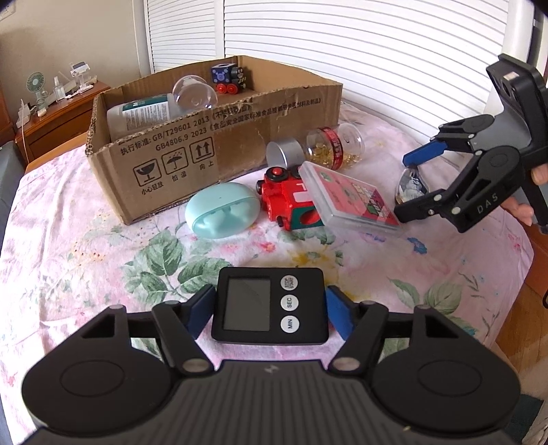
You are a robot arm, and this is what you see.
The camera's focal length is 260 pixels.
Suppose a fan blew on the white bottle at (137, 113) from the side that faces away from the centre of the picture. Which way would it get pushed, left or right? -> right
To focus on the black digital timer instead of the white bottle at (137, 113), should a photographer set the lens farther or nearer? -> nearer
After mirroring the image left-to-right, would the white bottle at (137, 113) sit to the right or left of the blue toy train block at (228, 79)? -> right
